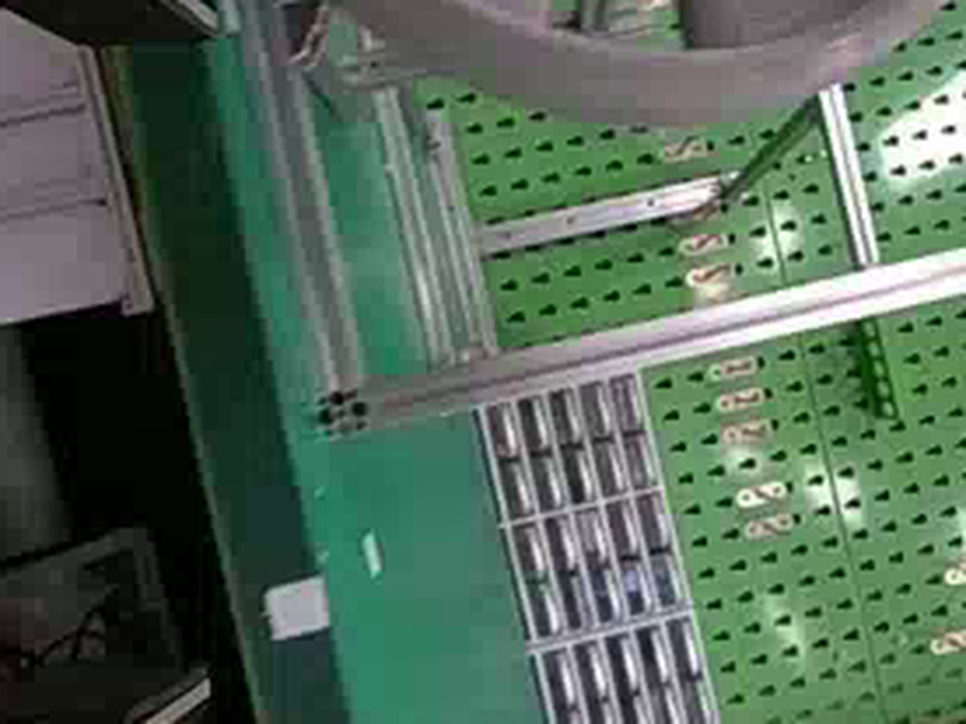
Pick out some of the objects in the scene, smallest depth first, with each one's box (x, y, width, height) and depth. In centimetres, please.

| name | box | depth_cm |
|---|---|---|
| metal bracket | [280, 0, 80, 119] | 33.5 |
| metal bracket | [480, 178, 244, 77] | 114.5 |

